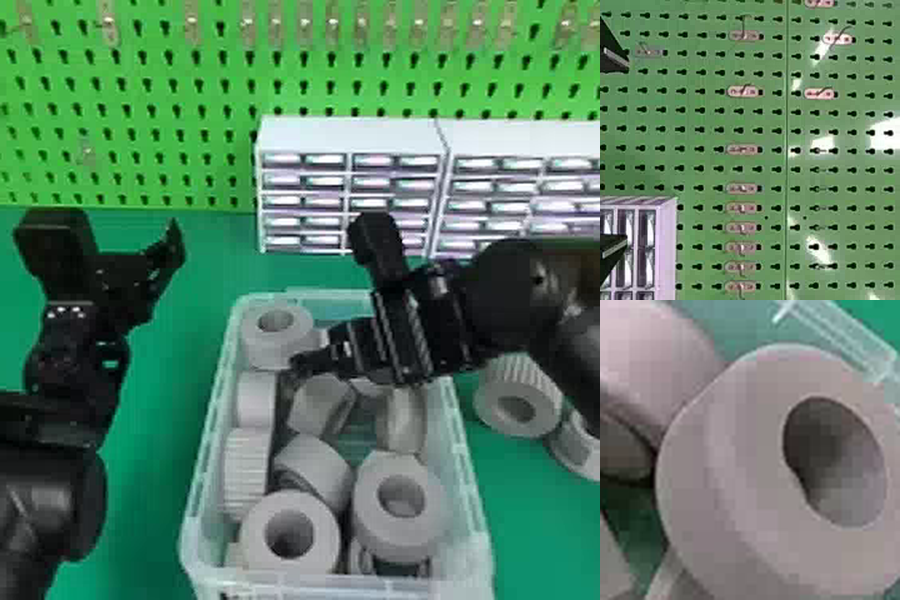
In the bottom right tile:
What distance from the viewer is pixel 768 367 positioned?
0.201 metres

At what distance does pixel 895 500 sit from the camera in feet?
0.687

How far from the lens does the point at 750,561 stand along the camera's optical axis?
6.98 inches

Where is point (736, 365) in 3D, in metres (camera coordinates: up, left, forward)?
(0.029, 0.004, 0.199)

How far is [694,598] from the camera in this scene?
0.258 m

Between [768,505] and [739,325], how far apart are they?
0.310ft

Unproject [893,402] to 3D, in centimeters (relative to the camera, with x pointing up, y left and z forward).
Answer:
(2.0, -6.1, 23.8)

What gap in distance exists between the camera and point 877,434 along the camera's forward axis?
21.7cm

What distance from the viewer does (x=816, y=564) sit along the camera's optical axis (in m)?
0.181

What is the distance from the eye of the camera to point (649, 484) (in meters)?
0.280

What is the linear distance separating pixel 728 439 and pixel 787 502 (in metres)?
0.028

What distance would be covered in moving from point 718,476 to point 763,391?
36 millimetres

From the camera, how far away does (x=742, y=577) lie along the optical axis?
18.6 centimetres

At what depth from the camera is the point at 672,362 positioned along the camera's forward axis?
230 mm

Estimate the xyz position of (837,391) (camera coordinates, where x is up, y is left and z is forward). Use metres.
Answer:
(0.022, -0.033, 0.214)
